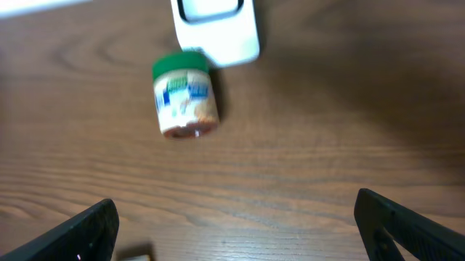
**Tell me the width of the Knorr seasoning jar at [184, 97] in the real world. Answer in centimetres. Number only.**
6.3

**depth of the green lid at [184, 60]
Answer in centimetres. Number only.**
25.9

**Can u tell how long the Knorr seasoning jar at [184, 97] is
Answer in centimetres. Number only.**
9.7

